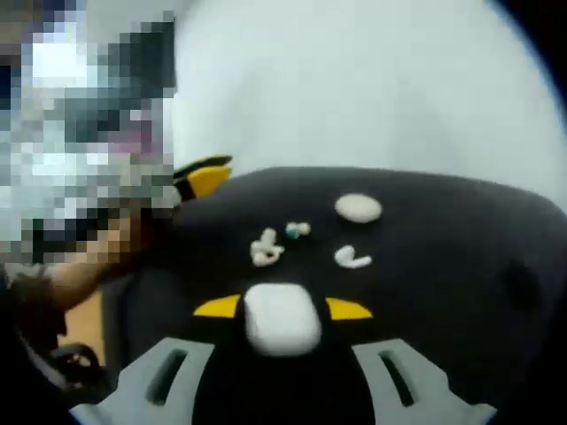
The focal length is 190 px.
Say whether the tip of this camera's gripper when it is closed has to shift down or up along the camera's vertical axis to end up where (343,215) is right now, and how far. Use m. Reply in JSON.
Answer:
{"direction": "up", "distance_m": 0.053}

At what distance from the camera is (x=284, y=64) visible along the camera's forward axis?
0.56 metres

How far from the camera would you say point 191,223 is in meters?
0.32

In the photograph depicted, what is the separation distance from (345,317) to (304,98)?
0.69 meters

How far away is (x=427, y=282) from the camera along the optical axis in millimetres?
111

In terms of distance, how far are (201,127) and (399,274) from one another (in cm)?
134.3

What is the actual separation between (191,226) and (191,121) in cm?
122.9

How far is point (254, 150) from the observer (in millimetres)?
874

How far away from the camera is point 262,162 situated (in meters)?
0.87

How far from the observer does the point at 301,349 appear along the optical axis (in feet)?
0.26

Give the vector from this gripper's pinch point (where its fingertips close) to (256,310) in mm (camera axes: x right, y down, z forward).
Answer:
(-27, 0, -31)

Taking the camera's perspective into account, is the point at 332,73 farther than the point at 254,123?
No

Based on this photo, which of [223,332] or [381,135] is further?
[381,135]

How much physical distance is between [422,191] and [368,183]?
0.399 ft

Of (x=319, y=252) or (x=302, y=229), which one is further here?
(x=302, y=229)

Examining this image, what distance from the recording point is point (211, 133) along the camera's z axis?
41.70 inches

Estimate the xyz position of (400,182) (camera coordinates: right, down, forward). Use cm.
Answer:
(25.9, -6.8, 35.3)

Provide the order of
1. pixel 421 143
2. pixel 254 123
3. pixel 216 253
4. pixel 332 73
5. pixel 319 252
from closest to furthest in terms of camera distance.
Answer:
pixel 319 252, pixel 216 253, pixel 421 143, pixel 332 73, pixel 254 123

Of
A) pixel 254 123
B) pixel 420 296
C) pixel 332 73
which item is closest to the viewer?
pixel 420 296

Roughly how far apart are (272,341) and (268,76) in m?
0.84

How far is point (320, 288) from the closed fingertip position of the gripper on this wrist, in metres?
0.02

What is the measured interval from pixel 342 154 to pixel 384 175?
210 mm

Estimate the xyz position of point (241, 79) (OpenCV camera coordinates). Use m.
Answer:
(-0.203, -0.648, 0.719)

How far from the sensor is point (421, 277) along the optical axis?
0.12m

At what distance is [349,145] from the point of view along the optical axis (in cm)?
56.4

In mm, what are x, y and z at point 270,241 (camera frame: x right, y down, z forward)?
(-14, 30, 203)

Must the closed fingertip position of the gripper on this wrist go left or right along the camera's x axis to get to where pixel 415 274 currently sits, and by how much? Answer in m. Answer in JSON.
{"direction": "right", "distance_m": 0.099}
